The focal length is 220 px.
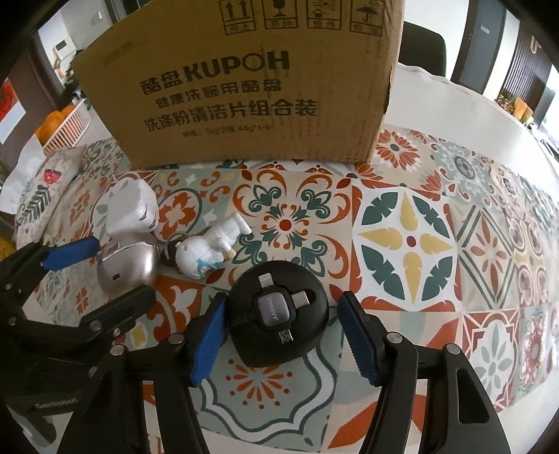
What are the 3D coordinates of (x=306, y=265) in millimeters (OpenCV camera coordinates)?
(15, 16, 135)

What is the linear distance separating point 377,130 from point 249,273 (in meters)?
0.128

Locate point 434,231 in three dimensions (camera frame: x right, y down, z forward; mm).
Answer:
(117, -7, 137)

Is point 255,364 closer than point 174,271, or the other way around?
point 255,364

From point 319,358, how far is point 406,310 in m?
0.063

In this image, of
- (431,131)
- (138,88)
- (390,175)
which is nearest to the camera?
(138,88)

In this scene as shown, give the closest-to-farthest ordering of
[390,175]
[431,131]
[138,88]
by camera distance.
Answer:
[138,88] → [390,175] → [431,131]

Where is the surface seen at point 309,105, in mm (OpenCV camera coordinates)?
(17, -85, 117)

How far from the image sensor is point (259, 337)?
9.7 cm

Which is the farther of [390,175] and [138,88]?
[390,175]

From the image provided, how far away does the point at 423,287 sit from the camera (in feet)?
0.398

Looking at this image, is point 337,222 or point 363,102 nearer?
point 363,102

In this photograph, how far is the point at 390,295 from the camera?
0.400 feet

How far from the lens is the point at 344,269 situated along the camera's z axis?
0.132 m

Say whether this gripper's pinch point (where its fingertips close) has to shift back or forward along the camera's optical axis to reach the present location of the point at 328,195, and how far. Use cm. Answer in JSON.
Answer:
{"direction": "forward", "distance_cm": 2.6}

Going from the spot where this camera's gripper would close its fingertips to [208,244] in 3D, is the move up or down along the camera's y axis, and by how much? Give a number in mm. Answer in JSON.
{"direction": "up", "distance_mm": 34}

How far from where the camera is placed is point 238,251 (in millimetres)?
143

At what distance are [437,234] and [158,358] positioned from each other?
18.7cm

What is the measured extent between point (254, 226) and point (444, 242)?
145mm

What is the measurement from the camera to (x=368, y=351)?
0.232 ft

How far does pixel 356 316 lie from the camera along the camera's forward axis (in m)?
0.090

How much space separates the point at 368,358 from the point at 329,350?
0.047 metres

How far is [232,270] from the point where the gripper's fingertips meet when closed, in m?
0.039

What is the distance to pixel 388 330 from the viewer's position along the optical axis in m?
0.113

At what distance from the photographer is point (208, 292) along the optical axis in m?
0.132

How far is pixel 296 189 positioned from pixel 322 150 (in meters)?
0.037

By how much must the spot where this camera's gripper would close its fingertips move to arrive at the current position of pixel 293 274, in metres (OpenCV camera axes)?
(0.005, -0.019, -0.020)
